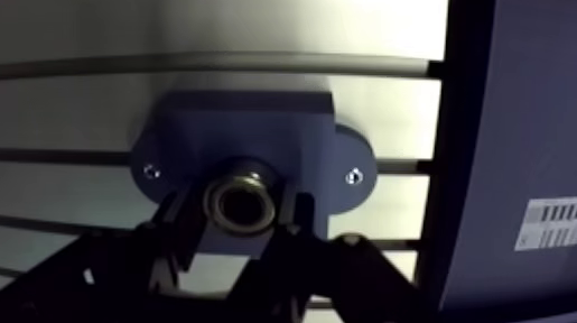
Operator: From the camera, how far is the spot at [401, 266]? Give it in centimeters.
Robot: 23.5 centimeters
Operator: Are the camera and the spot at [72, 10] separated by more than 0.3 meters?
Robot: no
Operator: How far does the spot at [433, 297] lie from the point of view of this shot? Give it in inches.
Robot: 8.7 inches
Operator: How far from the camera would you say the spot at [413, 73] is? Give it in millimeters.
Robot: 188 millimeters
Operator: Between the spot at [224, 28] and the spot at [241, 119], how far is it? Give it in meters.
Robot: 0.041 meters
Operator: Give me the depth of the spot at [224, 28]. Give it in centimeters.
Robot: 17.6 centimeters
